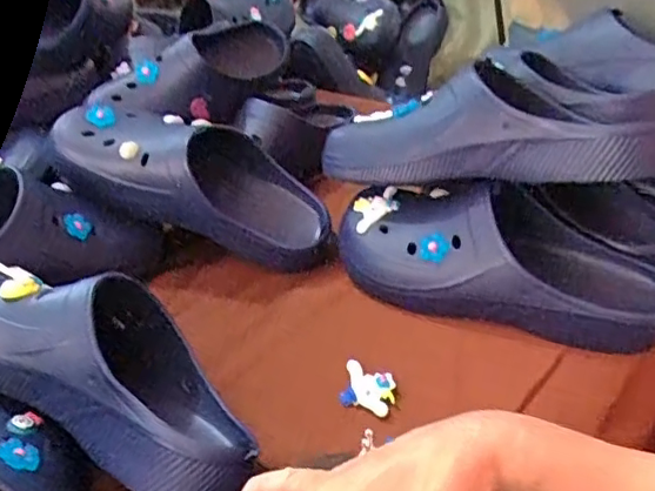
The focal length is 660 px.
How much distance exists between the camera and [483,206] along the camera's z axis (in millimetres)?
541

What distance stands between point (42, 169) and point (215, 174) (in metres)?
0.173

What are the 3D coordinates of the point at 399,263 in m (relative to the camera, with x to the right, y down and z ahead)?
(0.062, 0.016, 0.566)

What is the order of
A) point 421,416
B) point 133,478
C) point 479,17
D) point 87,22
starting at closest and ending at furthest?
point 133,478
point 421,416
point 87,22
point 479,17

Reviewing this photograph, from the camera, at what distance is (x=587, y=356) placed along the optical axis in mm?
517

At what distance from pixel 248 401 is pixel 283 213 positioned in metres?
0.210

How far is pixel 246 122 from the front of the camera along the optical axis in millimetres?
745

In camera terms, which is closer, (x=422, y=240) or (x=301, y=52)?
(x=422, y=240)

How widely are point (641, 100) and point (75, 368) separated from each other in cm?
49.2

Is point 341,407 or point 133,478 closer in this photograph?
point 133,478

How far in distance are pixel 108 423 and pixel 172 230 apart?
0.997 feet

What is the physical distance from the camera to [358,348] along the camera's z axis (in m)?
0.533

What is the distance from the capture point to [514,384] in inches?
20.02

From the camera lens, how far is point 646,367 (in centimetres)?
50.2

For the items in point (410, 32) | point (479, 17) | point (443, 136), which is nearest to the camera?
point (443, 136)

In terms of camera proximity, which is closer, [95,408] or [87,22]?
[95,408]

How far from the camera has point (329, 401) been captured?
0.495 metres

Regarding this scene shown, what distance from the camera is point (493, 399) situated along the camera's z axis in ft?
1.640

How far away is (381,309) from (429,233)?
0.080 meters

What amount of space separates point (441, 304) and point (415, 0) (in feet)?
3.526

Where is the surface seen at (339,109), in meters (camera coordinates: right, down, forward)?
(0.015, -0.177, 0.859)

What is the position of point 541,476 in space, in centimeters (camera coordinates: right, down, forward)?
(9.5, 10.3, 29.3)

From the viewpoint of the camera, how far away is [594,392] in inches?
19.13
